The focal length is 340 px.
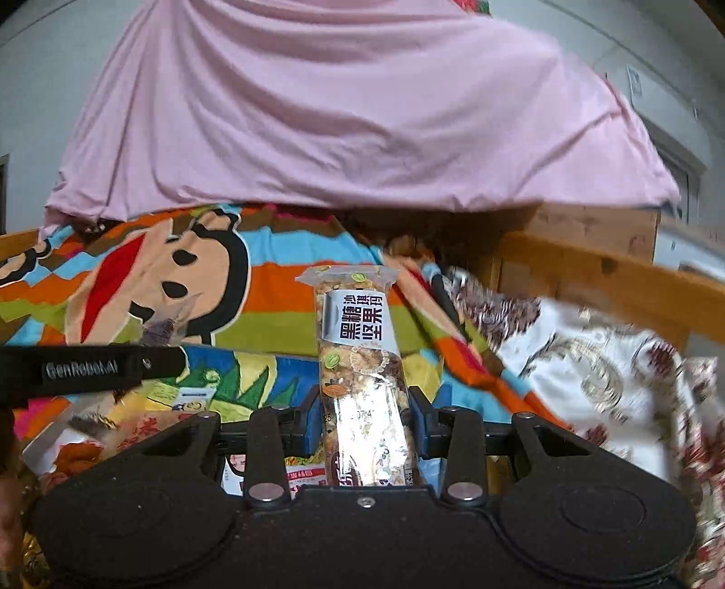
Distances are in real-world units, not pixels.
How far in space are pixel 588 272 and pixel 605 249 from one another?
0.05m

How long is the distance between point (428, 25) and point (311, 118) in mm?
336

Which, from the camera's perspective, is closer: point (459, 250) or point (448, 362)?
point (448, 362)

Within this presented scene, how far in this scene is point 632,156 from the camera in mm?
478

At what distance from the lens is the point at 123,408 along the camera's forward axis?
0.29 metres

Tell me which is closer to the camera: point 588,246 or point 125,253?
point 588,246

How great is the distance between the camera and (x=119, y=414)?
0.920 feet

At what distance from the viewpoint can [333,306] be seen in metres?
0.15

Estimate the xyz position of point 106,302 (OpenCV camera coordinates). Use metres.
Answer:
(-0.390, -0.016, 0.398)

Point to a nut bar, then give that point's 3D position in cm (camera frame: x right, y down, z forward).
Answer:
(360,363), at (-0.2, 2.0, 13.2)

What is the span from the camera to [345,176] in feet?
2.00

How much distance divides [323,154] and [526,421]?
633 mm

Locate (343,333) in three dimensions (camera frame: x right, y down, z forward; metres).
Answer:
(-0.009, 0.008, 0.140)

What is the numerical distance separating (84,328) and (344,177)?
520 millimetres

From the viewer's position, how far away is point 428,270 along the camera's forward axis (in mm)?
562

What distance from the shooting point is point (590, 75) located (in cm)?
54.7

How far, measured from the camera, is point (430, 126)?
1.809 feet

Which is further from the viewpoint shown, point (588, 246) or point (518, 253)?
point (518, 253)
